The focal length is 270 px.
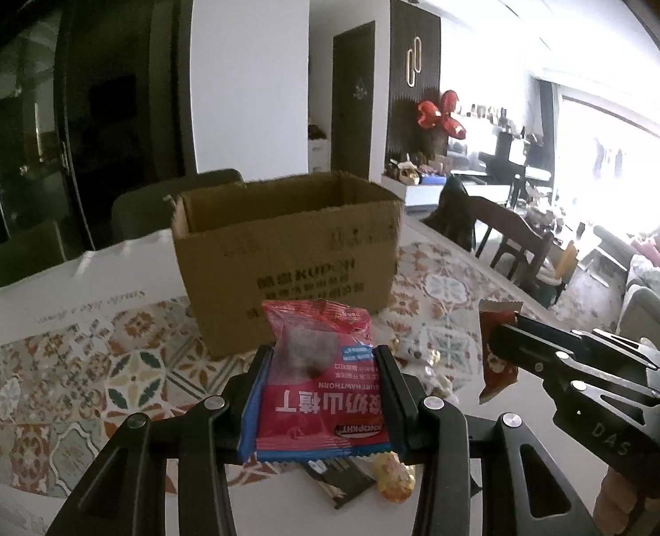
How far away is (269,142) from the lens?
4.229 feet

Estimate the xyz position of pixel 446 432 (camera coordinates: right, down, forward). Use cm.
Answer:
(3.3, 4.5, 6.2)

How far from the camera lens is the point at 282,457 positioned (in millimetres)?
72

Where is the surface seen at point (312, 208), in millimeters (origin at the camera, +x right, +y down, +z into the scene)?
(-25, -86, 390)

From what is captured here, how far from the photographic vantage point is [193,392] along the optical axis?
23.8 cm

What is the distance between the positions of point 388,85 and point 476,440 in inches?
109.69

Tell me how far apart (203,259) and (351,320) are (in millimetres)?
147

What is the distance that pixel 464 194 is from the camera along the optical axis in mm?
687

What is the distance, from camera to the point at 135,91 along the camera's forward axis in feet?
3.13

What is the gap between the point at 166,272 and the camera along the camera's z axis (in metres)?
0.42

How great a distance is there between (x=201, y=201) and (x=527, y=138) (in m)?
4.53

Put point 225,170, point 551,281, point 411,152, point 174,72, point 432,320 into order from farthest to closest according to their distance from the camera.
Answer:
point 411,152, point 551,281, point 174,72, point 225,170, point 432,320

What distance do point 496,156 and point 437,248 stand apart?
3609 millimetres

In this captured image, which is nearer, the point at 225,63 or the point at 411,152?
the point at 225,63

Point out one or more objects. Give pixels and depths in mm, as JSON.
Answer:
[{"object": "patterned mat", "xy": [136, 372], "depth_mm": 246}, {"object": "open cardboard box", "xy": [283, 247], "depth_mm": 240}, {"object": "red-and-blue hawthorn snack packet", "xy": [321, 380], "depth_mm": 96}, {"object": "table", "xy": [283, 514], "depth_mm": 145}]

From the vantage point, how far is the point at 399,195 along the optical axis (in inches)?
93.31

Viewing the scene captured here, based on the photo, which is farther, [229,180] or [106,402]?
[229,180]

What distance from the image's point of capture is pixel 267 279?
25.0cm
